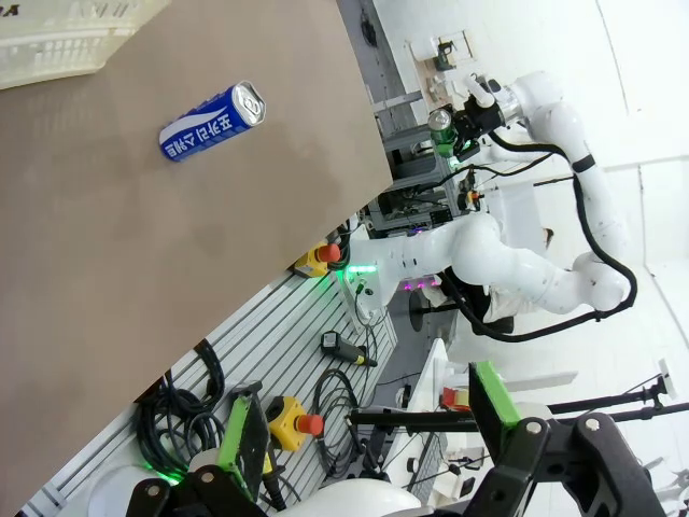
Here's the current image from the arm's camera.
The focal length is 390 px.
Operator: distance camera point (668, 351)
Roughly is fine.
Robot: 2.40 metres.
Operator: Farther one, point (359, 437) or point (270, 381)?
Robot: Point (359, 437).
Operator: Of point (370, 129) and point (464, 339), which sits deeper in the scene?
Robot: Point (464, 339).
Operator: What's the distance to point (486, 254) from the camera position? Roughly is fine.
Robot: 0.86 metres.
Operator: At what distance from the camera does point (570, 21) appear? Roughly is fine.
Robot: 2.63 metres.
